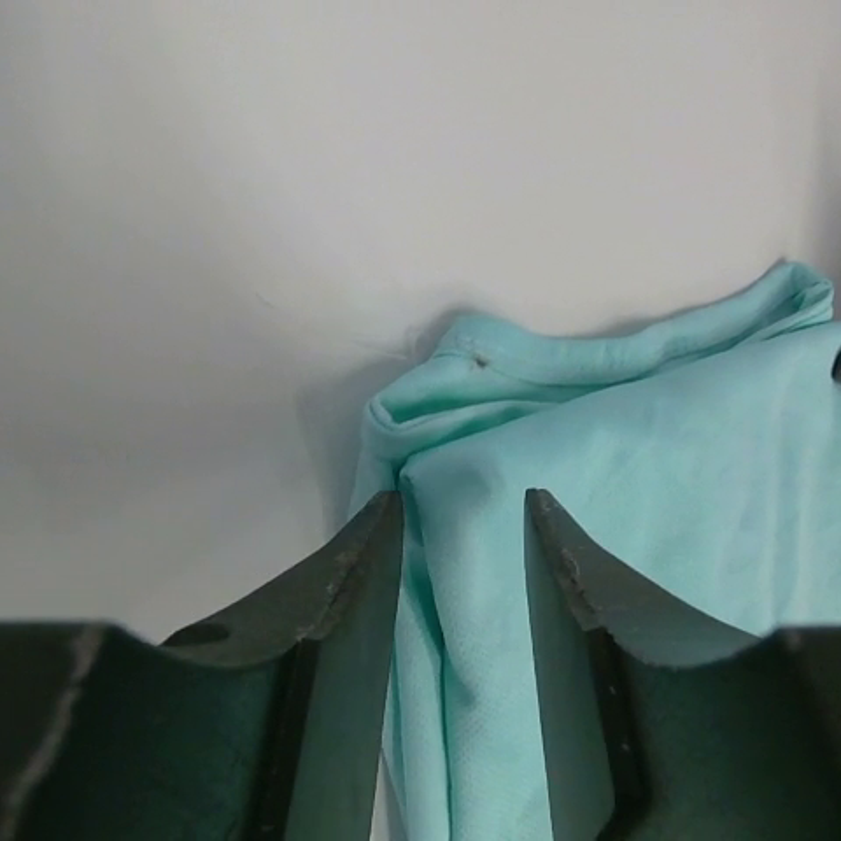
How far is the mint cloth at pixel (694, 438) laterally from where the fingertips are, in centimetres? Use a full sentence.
Compared with the fingertips, the mint cloth at pixel (694, 438) sits off to the side by 7.4 cm right.
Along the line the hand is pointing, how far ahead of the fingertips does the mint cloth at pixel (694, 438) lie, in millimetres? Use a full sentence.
The remaining forward travel before the fingers are even with the mint cloth at pixel (694, 438) is 53 mm.
